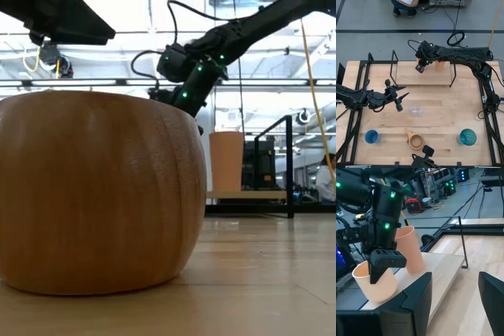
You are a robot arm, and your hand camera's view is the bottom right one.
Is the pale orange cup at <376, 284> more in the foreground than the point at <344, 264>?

yes

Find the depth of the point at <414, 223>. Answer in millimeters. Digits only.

3656

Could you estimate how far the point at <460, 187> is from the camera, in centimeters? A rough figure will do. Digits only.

535

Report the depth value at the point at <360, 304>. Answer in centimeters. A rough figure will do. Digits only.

179

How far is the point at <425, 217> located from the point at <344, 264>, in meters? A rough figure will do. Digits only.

1.96

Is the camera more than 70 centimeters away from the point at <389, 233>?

no

